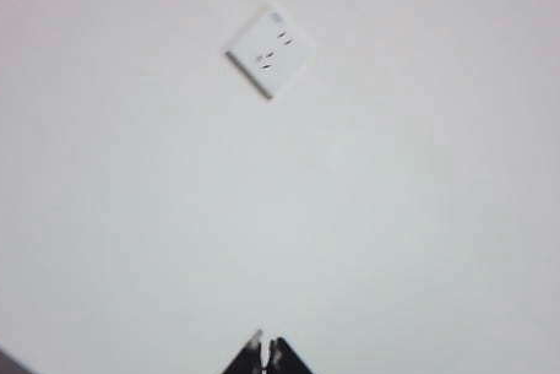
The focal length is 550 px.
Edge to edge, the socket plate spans 9.5cm.
